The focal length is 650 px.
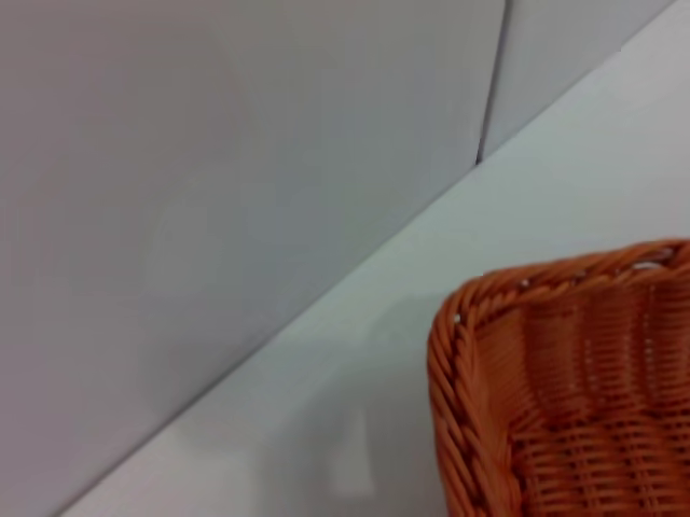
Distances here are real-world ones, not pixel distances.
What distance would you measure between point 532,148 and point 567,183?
0.098 ft

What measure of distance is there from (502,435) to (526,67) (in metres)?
0.18

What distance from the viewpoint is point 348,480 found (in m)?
0.29

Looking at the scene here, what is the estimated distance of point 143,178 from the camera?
0.20 meters

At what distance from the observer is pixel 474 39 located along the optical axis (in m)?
0.28

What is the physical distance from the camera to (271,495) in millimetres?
294

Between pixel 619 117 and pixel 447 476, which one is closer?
pixel 447 476

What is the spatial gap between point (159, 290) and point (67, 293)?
0.04 metres

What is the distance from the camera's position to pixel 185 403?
0.32m

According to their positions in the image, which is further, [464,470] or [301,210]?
[301,210]

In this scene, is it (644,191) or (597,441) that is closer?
(597,441)

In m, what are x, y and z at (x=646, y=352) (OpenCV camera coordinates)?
(0.128, 0.038, 0.276)

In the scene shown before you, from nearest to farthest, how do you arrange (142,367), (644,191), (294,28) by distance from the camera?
(294,28) < (142,367) < (644,191)

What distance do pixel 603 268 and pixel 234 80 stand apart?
14.4cm

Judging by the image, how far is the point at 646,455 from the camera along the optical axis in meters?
0.27

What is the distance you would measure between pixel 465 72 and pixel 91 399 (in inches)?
8.16

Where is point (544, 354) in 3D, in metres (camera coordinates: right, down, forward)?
(0.085, 0.038, 0.270)

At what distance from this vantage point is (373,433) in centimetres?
30.4

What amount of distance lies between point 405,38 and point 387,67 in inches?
0.48

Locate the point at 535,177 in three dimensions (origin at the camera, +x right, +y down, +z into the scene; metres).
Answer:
(0.109, -0.047, 0.365)

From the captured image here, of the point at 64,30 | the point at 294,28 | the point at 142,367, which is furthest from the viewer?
the point at 142,367

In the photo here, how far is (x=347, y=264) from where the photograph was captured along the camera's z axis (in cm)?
33.4

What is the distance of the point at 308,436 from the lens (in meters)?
0.31
